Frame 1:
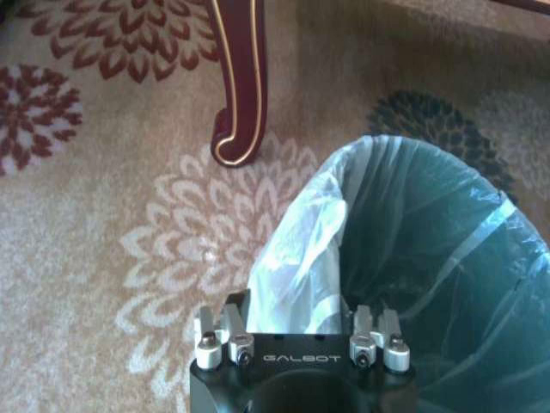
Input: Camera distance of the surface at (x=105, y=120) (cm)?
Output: 58.8 centimeters
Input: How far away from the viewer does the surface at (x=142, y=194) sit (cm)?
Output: 53.2 centimeters
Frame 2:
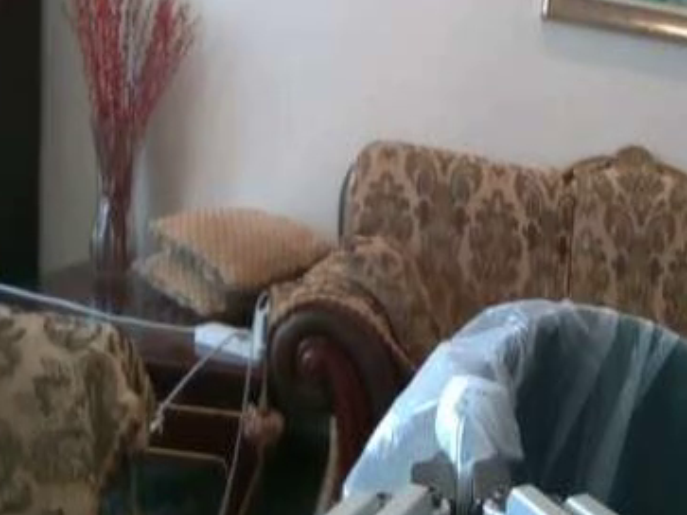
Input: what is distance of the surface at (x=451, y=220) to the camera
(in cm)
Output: 201.5 centimeters
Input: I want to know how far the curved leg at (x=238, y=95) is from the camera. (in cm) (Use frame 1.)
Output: 47.4 centimeters
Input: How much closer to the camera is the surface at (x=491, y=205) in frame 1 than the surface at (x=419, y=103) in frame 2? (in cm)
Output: 202.5 centimeters
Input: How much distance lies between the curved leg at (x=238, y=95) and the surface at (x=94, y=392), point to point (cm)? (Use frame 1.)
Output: 39.7 centimeters
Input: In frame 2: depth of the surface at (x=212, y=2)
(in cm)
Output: 234.7 centimeters
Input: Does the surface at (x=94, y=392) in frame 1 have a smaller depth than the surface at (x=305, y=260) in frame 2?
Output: Yes
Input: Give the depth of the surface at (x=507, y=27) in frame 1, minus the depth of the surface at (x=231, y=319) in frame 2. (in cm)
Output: -81.2 centimeters
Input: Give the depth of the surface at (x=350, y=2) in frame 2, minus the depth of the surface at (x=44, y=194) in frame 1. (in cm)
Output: 180.2 centimeters
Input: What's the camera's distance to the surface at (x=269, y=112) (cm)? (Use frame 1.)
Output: 67.0 centimeters
